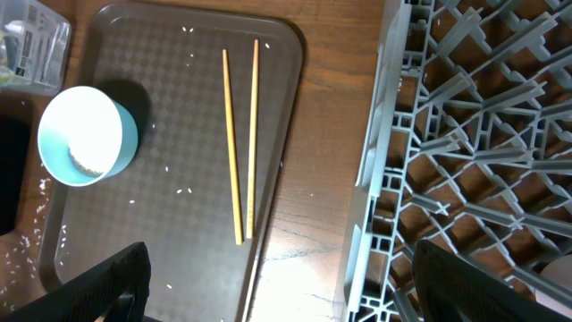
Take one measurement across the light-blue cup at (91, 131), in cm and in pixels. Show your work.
Actual size ≈ 12.5 cm
Opposite edges: (39, 152), (131, 116)
Size in pixels = √((131 − 39)² + (152 − 116)²) = 99 px
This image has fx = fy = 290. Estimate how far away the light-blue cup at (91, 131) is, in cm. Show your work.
Distance from the camera = focal length × actual size / size in pixels = 290 × 12.5 / 99 = 36.6 cm
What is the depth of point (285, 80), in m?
0.346
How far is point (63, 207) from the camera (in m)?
0.401
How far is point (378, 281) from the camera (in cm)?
31.8
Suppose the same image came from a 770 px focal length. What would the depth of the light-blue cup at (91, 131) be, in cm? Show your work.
Distance from the camera = focal length × actual size / size in pixels = 770 × 12.5 / 99 = 97.2 cm
